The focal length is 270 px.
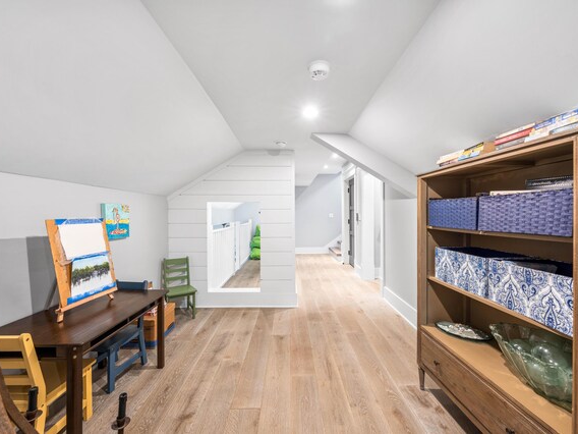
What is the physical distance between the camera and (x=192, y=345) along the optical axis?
2819mm

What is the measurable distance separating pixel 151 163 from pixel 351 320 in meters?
2.88

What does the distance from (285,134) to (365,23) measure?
1.96m

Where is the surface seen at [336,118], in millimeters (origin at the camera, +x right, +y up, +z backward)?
(502, 1034, -2869)

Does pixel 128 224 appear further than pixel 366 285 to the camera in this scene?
No

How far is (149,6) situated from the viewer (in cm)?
136

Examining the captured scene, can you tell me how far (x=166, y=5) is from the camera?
4.45ft

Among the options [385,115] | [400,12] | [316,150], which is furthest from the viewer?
[316,150]

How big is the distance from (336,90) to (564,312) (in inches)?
77.5

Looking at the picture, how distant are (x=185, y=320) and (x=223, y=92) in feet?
8.99

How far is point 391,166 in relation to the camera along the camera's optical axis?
322cm

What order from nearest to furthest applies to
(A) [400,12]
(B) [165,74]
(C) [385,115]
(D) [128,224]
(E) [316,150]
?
(A) [400,12] < (B) [165,74] < (C) [385,115] < (D) [128,224] < (E) [316,150]

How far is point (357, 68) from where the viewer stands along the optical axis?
6.27 ft

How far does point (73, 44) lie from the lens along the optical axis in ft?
4.06

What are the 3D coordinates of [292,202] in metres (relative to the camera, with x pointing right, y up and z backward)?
(0.06, 0.21, -3.93)

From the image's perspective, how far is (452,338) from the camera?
1.84 metres

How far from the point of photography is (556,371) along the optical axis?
1255 mm

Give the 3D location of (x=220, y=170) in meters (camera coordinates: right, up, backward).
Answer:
(-0.98, 0.66, -3.95)

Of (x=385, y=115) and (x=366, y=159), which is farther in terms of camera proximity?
(x=366, y=159)

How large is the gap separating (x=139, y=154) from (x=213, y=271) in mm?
2287

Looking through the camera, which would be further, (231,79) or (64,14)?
(231,79)

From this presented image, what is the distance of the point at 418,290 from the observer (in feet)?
6.93

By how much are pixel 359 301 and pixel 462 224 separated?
2.70 m
